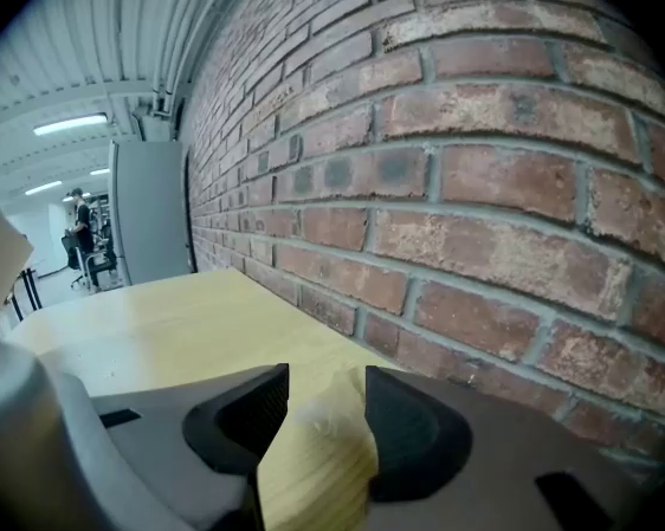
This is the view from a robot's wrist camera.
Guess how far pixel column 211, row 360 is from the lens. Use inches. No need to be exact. 6 inches
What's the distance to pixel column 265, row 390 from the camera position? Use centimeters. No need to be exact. 7 centimeters
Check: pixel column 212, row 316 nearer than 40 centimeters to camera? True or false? true
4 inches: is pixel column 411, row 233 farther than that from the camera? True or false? true
